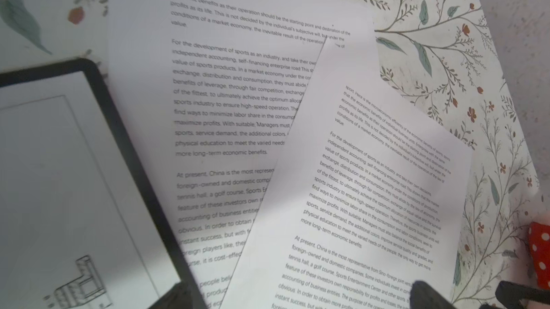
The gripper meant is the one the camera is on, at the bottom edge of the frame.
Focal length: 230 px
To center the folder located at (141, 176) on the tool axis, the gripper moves 9.3 cm to the left and 2.2 cm up.
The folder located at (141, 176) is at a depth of 13.3 cm.
